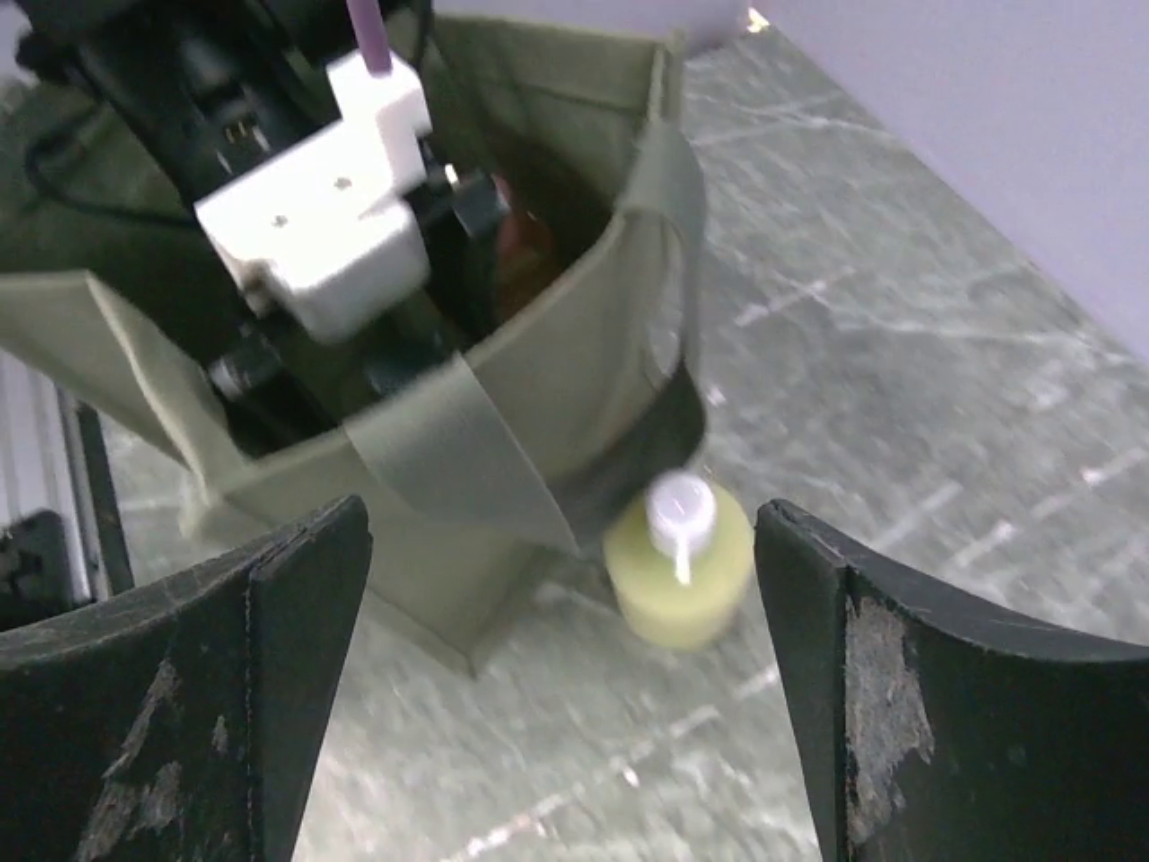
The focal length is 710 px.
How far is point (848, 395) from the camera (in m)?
0.507
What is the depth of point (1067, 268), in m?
0.518
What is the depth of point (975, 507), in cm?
46.2
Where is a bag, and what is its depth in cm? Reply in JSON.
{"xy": [496, 467], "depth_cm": 22.5}
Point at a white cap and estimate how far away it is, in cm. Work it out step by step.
Location: (679, 498)
Edge pixels: (682, 473), (682, 548)
Apparent size = 548 - 473 = 75 px
Actual size ≈ 3.3 cm
Depth = focal length · actual size / apparent size = 710 · 3.3 / 75 = 31.2 cm
